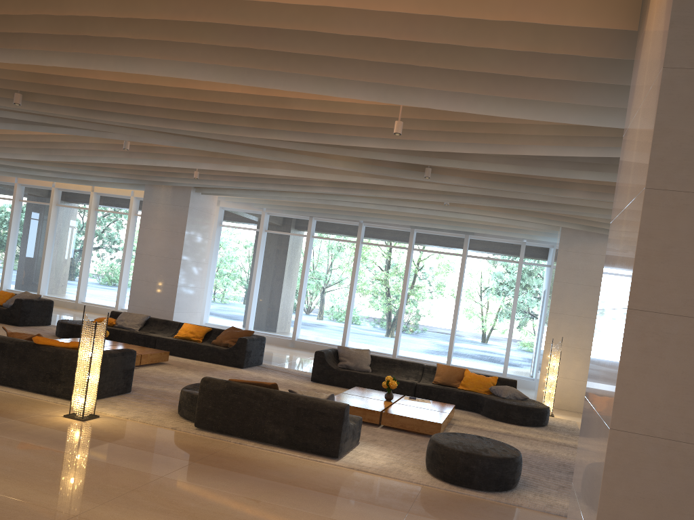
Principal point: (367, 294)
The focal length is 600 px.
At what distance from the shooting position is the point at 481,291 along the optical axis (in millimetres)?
14968

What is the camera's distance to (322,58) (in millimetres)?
5269

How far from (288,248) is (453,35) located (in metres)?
12.0

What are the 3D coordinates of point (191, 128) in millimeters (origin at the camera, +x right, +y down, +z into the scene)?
(-2281, -2154, 7774)

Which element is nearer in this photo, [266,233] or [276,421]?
[276,421]

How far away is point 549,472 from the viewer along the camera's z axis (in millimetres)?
6857

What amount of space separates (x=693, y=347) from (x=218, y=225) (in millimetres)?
15005

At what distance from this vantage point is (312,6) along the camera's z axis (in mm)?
4759

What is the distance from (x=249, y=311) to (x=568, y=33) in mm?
12896

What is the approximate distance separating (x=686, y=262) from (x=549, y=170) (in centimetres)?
468

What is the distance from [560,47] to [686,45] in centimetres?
159

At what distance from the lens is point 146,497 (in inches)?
177

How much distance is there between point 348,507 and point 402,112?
13.9 feet

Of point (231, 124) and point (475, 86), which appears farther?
point (231, 124)

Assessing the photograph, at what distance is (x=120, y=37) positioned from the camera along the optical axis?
550cm

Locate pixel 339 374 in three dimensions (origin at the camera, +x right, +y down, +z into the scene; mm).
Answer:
(-505, 1415, 10605)

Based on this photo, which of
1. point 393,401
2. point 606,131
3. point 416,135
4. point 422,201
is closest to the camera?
point 606,131

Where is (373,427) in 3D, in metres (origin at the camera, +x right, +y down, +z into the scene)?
(0.07, 1.74, 7.86)

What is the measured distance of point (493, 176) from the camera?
857cm

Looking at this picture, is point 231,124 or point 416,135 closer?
point 416,135

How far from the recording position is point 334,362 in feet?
36.1

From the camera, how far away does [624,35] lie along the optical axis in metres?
4.46

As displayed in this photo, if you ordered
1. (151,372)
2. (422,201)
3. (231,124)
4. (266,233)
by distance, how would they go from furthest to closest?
(266,233) > (422,201) > (151,372) > (231,124)
